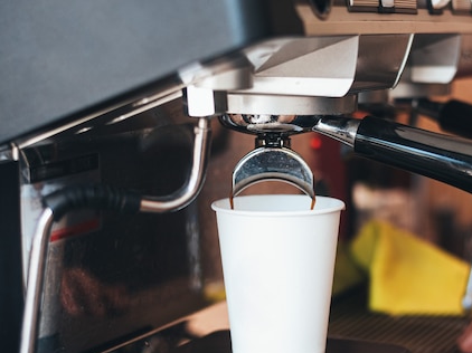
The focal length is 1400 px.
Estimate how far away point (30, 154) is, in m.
0.82
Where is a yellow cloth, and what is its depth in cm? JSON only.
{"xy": [408, 273], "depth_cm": 118.0}
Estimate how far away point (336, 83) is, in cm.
79.6
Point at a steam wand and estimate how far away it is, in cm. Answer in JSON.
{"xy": [103, 203], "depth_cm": 76.8}
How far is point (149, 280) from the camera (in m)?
0.93
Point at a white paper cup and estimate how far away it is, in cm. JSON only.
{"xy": [279, 277], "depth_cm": 83.0}
